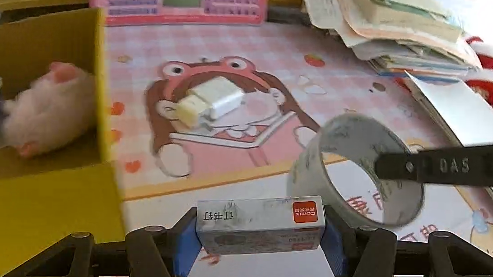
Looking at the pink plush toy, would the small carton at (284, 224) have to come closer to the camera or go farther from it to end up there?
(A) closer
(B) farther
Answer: B
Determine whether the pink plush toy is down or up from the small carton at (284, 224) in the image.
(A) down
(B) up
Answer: B
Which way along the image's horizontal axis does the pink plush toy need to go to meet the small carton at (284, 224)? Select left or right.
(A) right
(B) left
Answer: A
